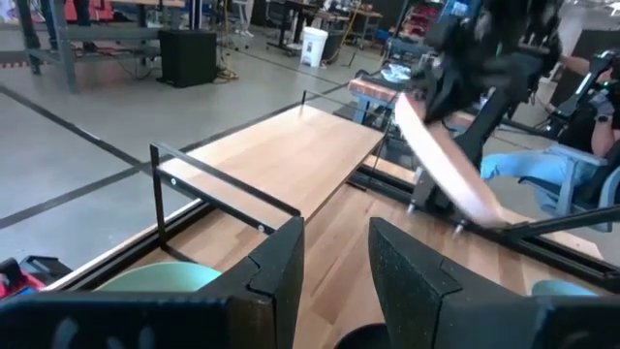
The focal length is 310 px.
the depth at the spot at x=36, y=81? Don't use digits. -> three hundred three centimetres
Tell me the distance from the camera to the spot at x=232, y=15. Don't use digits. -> five hundred seventeen centimetres
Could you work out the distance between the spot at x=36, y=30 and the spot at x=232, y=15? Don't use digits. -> two hundred seventy-three centimetres
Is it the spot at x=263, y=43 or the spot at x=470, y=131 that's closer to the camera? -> the spot at x=470, y=131
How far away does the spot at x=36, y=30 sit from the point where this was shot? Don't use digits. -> three hundred twenty-four centimetres
